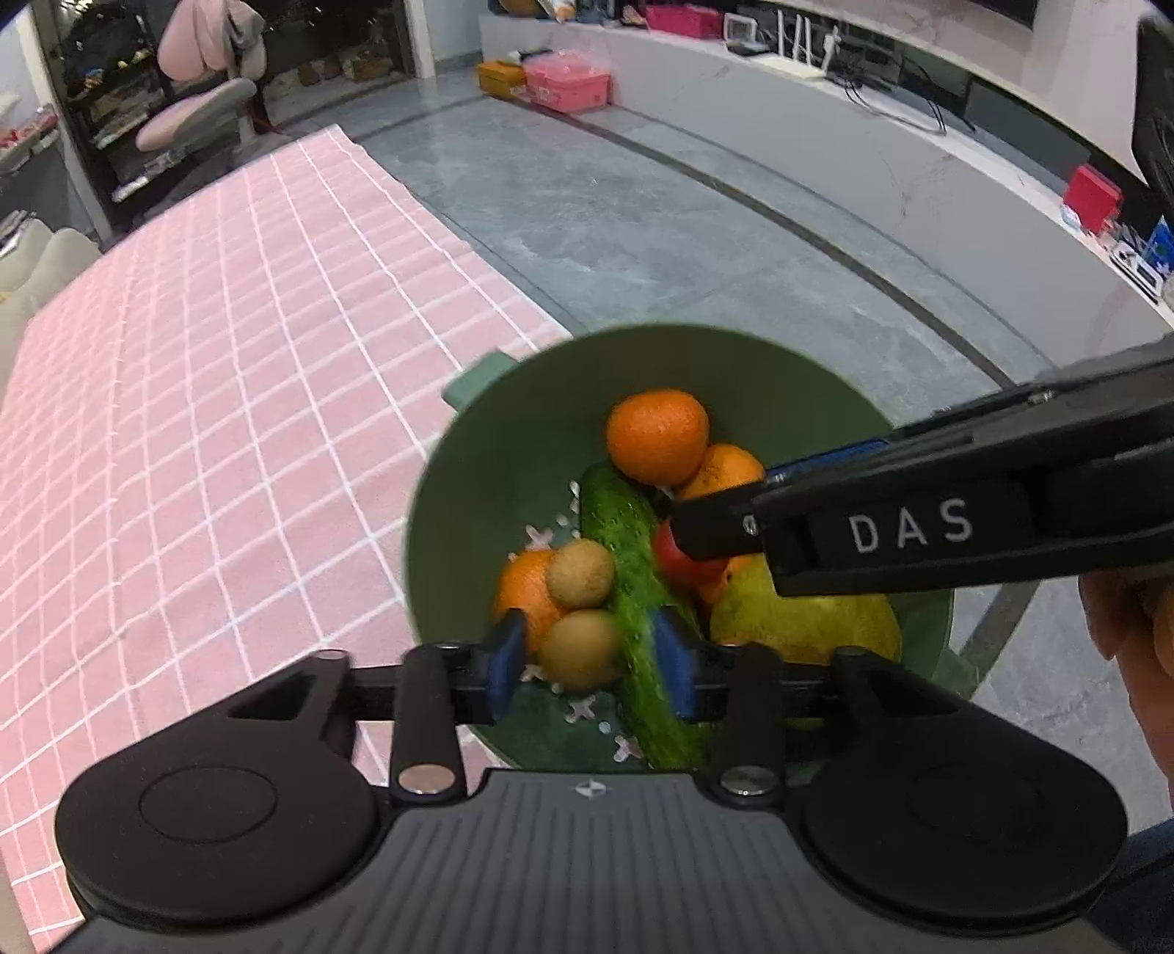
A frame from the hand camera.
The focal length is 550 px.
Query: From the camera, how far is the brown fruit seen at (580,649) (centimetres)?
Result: 18.3cm.
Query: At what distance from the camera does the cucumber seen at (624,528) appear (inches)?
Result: 8.6in.
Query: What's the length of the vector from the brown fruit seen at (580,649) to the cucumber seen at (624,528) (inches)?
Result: 2.2in.
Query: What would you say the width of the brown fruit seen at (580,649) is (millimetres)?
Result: 28mm.
